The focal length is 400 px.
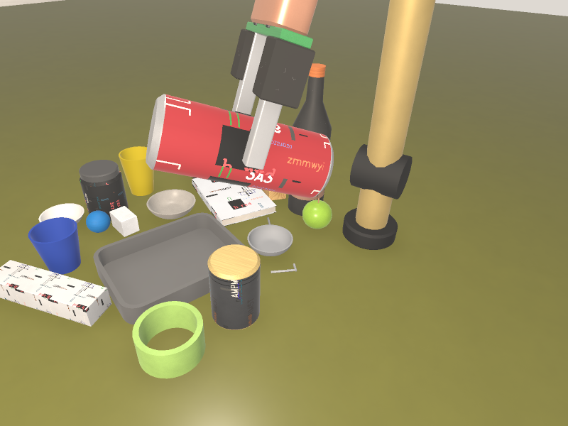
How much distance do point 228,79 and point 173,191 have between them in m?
0.935

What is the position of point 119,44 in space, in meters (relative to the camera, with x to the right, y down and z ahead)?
(-0.851, -0.873, 2.080)

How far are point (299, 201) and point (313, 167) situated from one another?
0.537m

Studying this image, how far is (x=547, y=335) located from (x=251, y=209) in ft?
1.823

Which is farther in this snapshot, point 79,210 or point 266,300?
point 79,210

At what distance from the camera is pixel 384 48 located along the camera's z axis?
594 mm

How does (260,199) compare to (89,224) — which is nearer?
(89,224)

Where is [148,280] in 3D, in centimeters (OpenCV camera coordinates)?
(-22.7, 11.2, 67.3)

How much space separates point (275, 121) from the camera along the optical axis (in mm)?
263

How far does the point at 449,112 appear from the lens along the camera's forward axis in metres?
1.433

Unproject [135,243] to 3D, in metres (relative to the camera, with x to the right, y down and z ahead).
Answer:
(-0.266, 0.056, 0.722)

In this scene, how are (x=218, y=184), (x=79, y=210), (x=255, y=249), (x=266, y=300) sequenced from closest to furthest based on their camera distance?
1. (x=266, y=300)
2. (x=255, y=249)
3. (x=79, y=210)
4. (x=218, y=184)

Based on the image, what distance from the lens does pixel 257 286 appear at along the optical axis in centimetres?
57.3

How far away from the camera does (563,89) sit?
174.4cm

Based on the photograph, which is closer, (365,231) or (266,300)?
(266,300)

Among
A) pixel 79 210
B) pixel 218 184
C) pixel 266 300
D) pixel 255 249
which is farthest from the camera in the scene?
pixel 218 184

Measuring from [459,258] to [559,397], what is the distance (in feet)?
0.925

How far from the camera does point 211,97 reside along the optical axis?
1456 millimetres

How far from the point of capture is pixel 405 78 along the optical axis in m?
0.596

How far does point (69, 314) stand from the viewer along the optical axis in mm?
593

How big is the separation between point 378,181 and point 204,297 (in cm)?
35.3

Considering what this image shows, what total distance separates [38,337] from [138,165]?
1.276 ft

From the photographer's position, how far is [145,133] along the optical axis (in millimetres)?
1169
